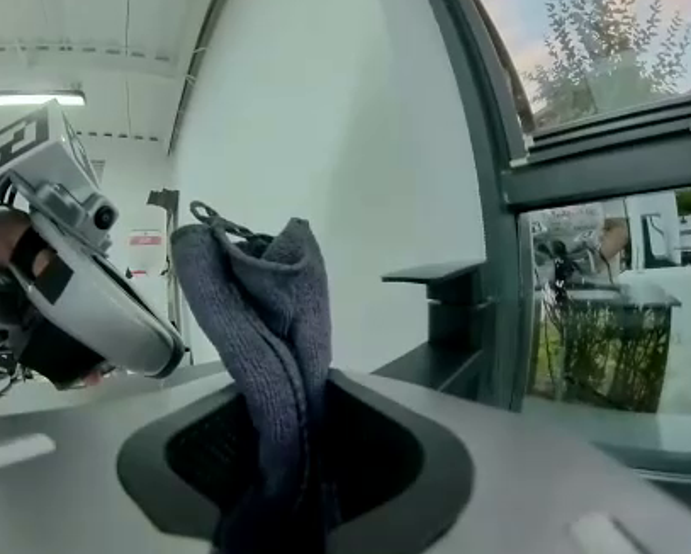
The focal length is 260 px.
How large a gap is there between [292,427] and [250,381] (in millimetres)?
24

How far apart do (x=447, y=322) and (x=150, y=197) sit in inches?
116.42

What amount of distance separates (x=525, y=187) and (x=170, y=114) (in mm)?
3460

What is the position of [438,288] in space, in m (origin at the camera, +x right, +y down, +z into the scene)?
(0.067, 0.009, 0.185)

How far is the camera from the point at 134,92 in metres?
1.779

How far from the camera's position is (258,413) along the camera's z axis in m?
0.080

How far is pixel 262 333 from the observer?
0.269 feet

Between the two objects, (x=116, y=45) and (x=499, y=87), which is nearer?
(x=499, y=87)

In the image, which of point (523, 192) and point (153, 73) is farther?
point (153, 73)

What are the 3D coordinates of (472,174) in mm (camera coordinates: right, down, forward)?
(240, -181, 436)

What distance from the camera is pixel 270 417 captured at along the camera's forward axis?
0.081 meters

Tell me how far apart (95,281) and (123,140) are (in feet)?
14.739

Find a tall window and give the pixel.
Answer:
(613,38)

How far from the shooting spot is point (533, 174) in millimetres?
408

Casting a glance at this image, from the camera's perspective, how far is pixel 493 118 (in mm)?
430

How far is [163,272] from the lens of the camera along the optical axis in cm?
134.9

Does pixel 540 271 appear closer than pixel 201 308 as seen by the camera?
No

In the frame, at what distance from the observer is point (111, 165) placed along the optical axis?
2559mm
